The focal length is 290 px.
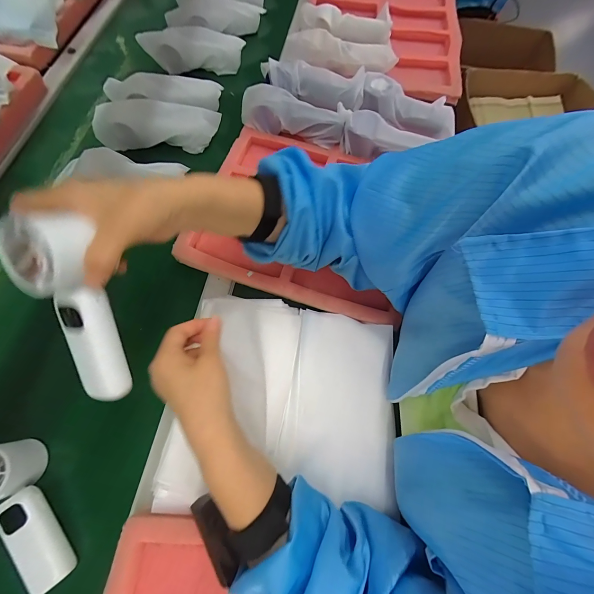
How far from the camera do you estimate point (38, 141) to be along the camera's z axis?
2.001ft

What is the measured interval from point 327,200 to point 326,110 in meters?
0.23

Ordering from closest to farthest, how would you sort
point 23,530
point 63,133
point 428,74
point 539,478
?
point 539,478, point 23,530, point 428,74, point 63,133

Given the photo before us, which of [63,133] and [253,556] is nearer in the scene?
[253,556]

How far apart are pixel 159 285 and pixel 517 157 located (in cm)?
47.4

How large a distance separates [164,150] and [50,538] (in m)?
0.56

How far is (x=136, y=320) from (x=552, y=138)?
52.4cm

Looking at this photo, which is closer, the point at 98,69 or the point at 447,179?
the point at 447,179

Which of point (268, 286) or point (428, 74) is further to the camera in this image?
point (428, 74)

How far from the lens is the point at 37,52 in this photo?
0.55 m

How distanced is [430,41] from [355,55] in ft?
0.74

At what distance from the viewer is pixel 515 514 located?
172 mm

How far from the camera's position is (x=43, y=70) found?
0.57m

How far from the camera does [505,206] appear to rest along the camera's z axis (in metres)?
0.19

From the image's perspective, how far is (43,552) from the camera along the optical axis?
0.958ft

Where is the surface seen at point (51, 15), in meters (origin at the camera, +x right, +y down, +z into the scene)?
(-0.461, -0.528, 0.546)

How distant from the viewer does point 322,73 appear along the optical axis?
0.47 metres

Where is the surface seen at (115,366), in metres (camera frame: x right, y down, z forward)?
(-0.156, 0.060, 0.250)

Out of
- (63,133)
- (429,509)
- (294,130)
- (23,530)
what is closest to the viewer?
(429,509)

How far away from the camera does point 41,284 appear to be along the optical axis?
0.687 ft

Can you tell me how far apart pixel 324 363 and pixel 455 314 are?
0.18 meters

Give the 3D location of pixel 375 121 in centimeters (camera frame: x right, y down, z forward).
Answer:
(12.2, -27.4, 45.3)

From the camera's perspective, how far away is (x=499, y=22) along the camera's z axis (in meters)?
1.12
